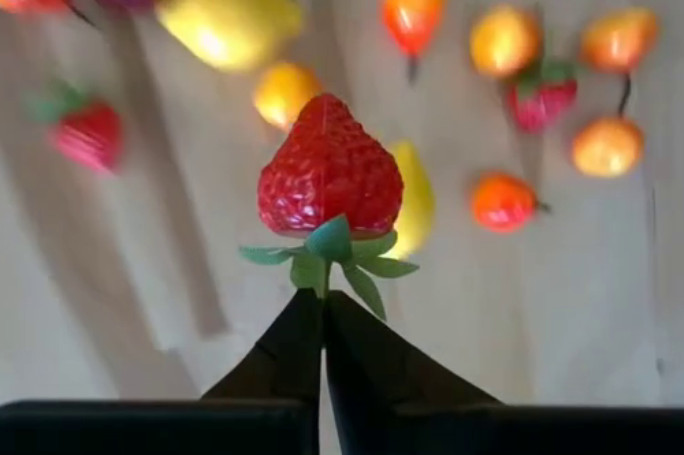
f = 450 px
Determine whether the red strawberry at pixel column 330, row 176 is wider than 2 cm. Yes
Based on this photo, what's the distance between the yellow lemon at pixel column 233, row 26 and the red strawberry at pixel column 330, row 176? 13 cm
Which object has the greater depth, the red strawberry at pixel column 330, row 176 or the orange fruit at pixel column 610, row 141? The orange fruit
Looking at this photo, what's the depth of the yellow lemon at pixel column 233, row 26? 19 cm
